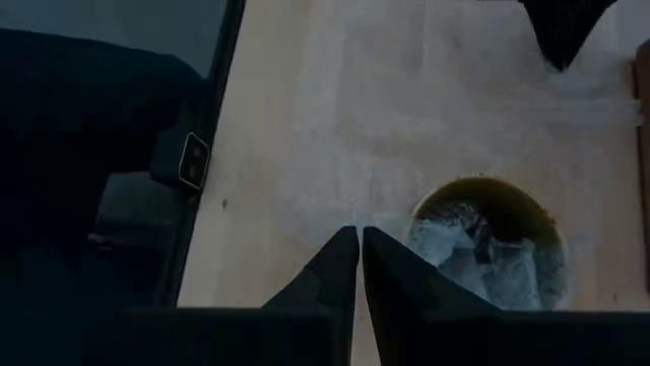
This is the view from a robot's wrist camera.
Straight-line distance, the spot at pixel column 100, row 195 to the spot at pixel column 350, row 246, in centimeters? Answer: That's roughly 34 cm.
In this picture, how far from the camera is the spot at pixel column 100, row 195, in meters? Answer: Roughly 0.33 m from the viewpoint.
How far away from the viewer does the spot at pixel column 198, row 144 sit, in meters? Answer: I'd estimate 0.30 m.
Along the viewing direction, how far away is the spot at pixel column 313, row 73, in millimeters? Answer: I'd say 359 mm.
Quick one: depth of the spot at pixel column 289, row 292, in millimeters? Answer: Looks like 61 mm.
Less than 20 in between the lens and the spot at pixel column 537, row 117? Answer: yep
